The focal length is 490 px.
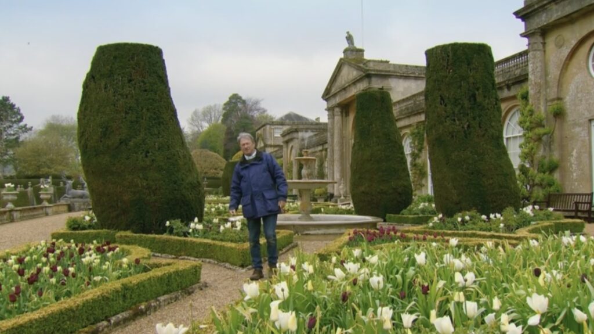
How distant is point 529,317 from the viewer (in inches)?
89.9

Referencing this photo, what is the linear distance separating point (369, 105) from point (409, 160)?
10427 millimetres

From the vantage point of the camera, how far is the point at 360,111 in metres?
14.0

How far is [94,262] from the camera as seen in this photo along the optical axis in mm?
5023

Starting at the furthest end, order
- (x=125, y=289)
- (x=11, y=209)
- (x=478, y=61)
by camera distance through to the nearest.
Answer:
(x=11, y=209) → (x=478, y=61) → (x=125, y=289)

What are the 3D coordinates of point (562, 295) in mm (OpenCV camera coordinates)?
(1346, 650, 2492)

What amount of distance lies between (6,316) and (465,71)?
933 centimetres

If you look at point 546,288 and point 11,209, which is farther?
point 11,209

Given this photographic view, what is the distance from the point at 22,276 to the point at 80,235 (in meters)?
4.63

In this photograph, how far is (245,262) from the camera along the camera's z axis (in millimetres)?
6711

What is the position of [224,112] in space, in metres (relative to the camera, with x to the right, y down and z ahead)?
(-10.30, -7.78, 70.06)

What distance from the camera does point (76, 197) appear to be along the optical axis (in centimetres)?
2367

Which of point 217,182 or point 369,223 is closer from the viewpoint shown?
point 369,223

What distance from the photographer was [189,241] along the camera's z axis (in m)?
7.59

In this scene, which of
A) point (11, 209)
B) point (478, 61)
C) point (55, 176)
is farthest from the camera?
point (55, 176)

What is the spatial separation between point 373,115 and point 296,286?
443 inches

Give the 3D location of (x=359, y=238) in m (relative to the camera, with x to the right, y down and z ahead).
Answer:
(0.89, 1.01, 6.95)

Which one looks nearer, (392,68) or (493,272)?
(493,272)

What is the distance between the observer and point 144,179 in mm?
8711

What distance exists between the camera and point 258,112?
2849 inches

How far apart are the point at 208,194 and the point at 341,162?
11215mm

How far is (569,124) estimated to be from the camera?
46.9ft

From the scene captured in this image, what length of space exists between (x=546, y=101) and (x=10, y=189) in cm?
2073
